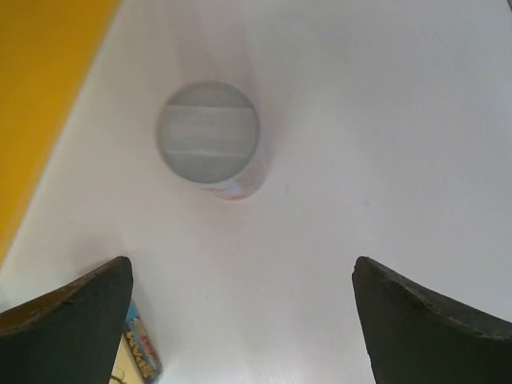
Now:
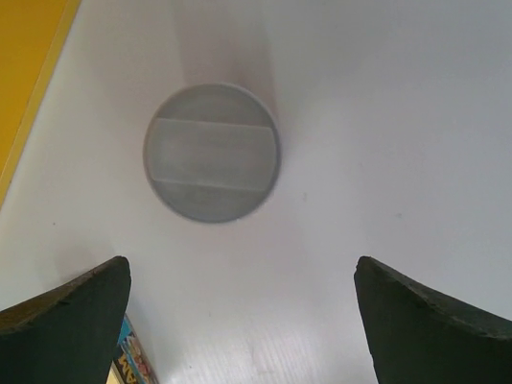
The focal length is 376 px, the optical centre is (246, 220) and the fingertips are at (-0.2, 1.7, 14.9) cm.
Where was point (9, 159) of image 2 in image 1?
[36, 165]
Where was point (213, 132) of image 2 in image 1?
[208, 114]
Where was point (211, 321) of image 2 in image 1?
[208, 306]
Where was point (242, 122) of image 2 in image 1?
[230, 105]
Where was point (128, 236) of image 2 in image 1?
[137, 229]
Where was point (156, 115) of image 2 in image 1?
[165, 105]
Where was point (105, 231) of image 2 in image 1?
[117, 225]
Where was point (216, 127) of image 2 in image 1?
[211, 110]
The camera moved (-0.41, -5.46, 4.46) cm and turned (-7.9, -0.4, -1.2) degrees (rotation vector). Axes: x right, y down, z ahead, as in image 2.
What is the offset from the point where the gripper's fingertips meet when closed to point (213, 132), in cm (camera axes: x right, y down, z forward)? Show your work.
Same point in image 1: (208, 114)
Lens distortion: small
Corrected for the turn = (208, 114) rotated by (7.9, 0.4, 1.2) degrees = (212, 55)
Disparity in y = 55 - 132 = -77 px
Pixels from centre = 55 - 220 = -165 px
Depth = (focal length * move down - pixels from centre * move ahead) / disparity = (376 * (-5.46) - (-165) * 4.46) / (-77) = (-2052.96 - (-735.9)) / (-77) = -1317.06 / (-77) = 17.1 cm
Right of the camera = (x - centre x) * depth / focal length = (213 - 246) * 17.1 / 376 = -1.5 cm
Down from the camera = (y - centre y) * depth / focal length = (132 - 220) * 17.1 / 376 = -4.0 cm
From the fingertips = (right, down, depth) - fingertips = (-1.5, -4.0, 17.1) - (-0.2, 1.7, 14.9) = (-1.3, -5.7, 2.2) cm
Would closing now pinch that exact spot? no
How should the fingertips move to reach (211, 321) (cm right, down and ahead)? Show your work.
Same point in image 1: (208, 306)
Lens distortion: small
Corrected for the turn = (208, 306) rotated by (7.9, 0.4, 1.2) degrees = (210, 252)
Disparity in y = 252 - 321 = -69 px
Pixels from centre = 252 - 220 = 32 px
Depth = (focal length * move down - pixels from centre * move ahead) / disparity = (376 * (-5.46) - 32 * 4.46) / (-69) = (-2052.96 - 142.72) / (-69) = -2195.68 / (-69) = 31.8 cm
Right of the camera = (x - centre x) * depth / focal length = (211 - 246) * 31.8 / 376 = -3.0 cm
Down from the camera = (y - centre y) * depth / focal length = (321 - 220) * 31.8 / 376 = 8.5 cm
From the fingertips = (right, down, depth) - fingertips = (-3.0, 8.5, 31.8) - (-0.2, 1.7, 14.9) = (-2.8, 6.8, 16.9) cm
Would closing now pinch that exact spot? no
